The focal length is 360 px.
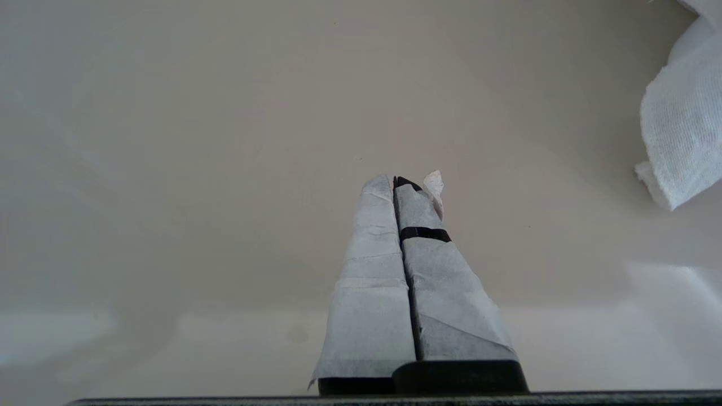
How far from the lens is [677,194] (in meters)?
0.235

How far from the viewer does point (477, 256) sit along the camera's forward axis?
0.230m

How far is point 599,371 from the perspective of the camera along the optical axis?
21.2 centimetres

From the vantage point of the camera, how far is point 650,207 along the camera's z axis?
0.252 meters
